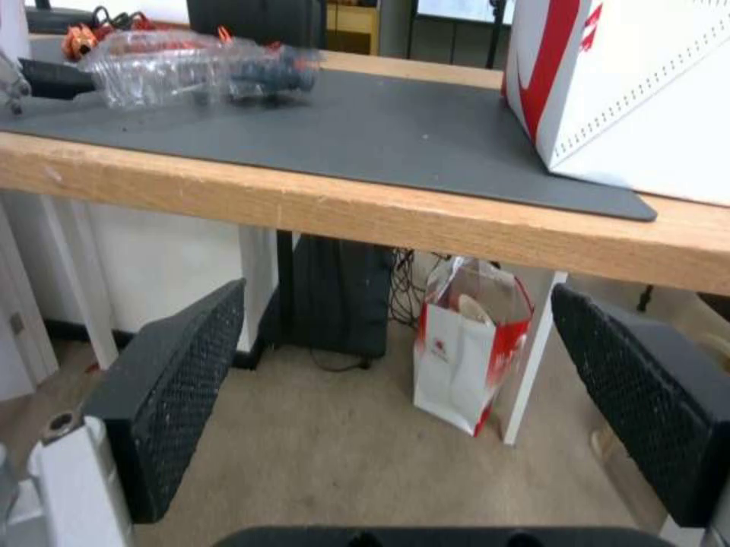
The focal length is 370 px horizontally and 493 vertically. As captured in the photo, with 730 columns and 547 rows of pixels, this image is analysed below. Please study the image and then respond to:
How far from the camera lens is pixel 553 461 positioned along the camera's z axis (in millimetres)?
1075

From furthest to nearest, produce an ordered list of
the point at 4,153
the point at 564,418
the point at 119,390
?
the point at 564,418, the point at 4,153, the point at 119,390

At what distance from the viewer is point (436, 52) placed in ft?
8.63

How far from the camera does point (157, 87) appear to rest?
1.122 feet

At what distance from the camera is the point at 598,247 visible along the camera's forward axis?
260 mm

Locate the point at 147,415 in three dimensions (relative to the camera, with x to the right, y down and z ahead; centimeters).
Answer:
(-4.4, 2.1, 7.2)

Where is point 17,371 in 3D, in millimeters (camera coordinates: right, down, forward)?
(-1030, 211, 1077)

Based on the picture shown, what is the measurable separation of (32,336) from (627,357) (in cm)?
147.3

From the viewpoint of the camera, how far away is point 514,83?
0.42 meters

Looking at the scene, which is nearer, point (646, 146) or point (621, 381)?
point (621, 381)

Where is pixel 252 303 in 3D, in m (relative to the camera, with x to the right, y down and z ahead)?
(-0.371, 0.069, 1.191)

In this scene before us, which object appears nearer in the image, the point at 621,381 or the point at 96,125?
the point at 621,381

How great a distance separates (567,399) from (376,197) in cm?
123.7

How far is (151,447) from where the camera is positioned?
0.07 metres

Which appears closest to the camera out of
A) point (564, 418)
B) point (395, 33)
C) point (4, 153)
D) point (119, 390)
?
point (119, 390)

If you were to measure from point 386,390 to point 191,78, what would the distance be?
0.98m

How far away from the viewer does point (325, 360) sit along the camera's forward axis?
127.8 centimetres

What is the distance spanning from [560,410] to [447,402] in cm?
40.4

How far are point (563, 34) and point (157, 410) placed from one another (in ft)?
1.12

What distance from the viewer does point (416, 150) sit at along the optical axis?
335 millimetres

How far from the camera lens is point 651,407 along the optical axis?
0.280ft

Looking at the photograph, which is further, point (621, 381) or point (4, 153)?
point (4, 153)

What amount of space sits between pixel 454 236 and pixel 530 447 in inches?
40.30
